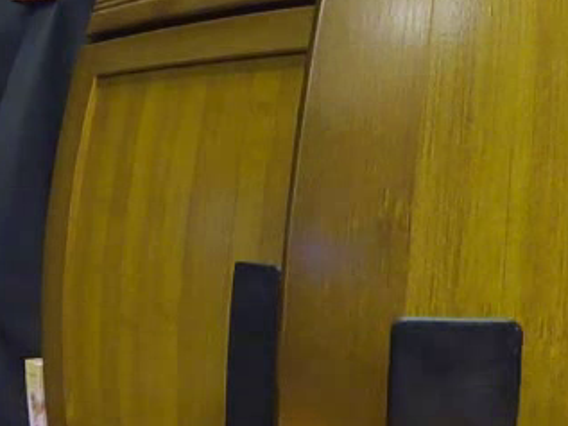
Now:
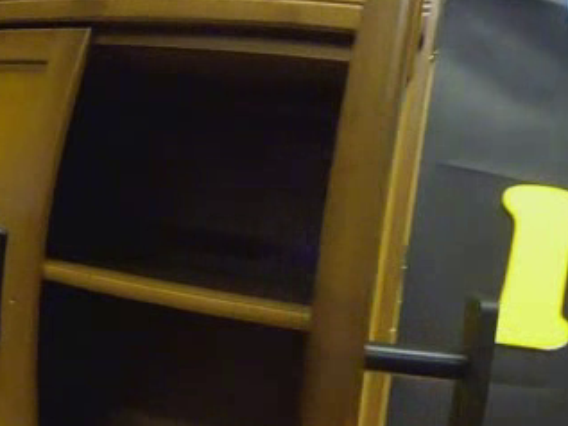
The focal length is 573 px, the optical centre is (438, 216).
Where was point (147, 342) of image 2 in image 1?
hidden
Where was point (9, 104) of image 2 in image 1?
[263, 114]
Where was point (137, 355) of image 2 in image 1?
hidden
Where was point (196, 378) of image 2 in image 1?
out of view
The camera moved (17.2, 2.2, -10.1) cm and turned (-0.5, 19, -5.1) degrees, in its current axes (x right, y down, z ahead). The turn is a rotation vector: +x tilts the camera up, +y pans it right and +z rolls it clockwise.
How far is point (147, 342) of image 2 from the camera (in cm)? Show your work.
In image 1: hidden, so can't triangulate
Depth ≈ 73.3 cm
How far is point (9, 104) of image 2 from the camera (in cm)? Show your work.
In image 1: (263, 114)
Lens distortion: too large to triangulate
Depth ≈ 38.6 cm
